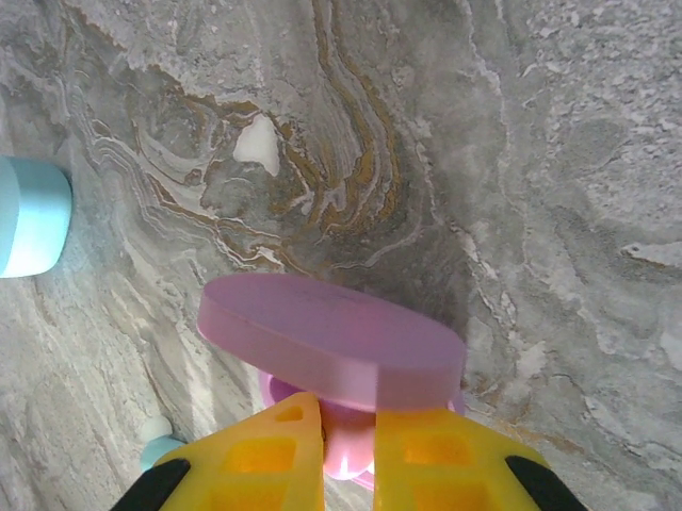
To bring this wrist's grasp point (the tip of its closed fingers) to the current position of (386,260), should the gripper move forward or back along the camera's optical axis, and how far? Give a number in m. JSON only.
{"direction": "forward", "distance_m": 0.025}

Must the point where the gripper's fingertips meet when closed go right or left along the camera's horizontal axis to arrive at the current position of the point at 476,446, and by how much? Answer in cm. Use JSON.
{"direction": "right", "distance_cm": 2.1}

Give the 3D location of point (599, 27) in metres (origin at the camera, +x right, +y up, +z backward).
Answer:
(0.056, 0.050, -0.090)

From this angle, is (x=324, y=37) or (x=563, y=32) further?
(x=324, y=37)

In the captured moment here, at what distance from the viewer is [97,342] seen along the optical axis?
7.79 inches

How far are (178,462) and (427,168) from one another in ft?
0.286

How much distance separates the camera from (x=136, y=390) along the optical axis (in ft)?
0.603

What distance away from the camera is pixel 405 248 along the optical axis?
11.6 centimetres

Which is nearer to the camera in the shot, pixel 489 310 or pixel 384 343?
pixel 384 343

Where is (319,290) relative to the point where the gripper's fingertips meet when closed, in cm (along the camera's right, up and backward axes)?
(-0.7, 2.7, -0.6)

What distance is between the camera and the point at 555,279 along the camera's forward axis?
0.097 meters

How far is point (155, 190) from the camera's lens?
0.169 m

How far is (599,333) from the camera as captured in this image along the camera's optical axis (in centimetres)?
9.3

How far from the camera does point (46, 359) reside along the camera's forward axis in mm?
225

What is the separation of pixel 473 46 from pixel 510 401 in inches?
3.53

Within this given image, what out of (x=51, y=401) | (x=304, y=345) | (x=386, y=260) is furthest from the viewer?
(x=51, y=401)

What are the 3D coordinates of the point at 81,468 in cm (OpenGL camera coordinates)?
(-13.4, -11.0, -21.2)

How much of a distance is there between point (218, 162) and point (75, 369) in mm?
143

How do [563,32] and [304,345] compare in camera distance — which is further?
[563,32]

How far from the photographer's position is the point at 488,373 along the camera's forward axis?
0.348 ft

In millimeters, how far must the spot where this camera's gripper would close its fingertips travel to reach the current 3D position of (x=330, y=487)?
56

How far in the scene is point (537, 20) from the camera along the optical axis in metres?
0.096

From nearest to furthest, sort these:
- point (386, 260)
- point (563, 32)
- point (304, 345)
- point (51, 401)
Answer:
point (304, 345)
point (563, 32)
point (386, 260)
point (51, 401)

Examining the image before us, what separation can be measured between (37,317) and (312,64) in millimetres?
209

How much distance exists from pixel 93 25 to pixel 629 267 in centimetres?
22.6

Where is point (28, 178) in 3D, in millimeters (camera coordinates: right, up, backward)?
(-139, 34, -182)

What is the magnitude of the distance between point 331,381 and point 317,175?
7.6cm
